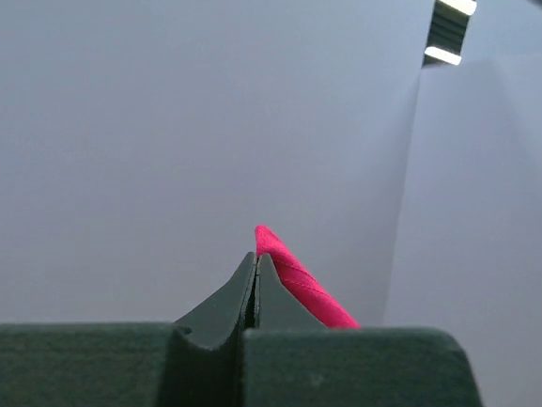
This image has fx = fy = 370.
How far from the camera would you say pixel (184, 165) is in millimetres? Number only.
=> 721
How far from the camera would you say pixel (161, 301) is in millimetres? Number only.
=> 741
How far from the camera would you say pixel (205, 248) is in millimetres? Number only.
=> 773
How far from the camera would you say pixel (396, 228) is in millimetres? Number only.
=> 1083
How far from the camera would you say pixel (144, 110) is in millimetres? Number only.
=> 665
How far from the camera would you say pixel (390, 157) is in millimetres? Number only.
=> 1014
